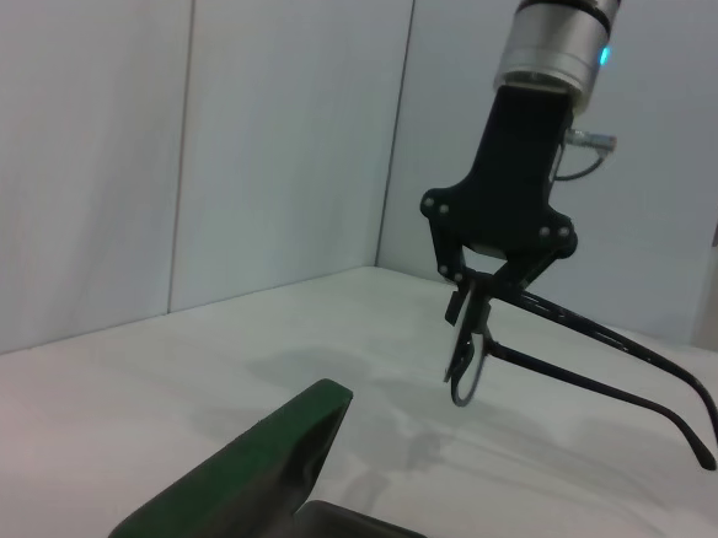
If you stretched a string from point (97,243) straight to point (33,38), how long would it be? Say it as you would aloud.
Six inches
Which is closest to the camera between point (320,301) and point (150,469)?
Point (150,469)
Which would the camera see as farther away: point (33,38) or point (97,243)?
Point (97,243)
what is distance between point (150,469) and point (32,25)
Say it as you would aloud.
Eleven inches
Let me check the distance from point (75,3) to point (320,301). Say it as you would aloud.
Fifteen inches
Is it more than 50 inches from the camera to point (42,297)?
Nope
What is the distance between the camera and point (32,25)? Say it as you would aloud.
Nineteen inches
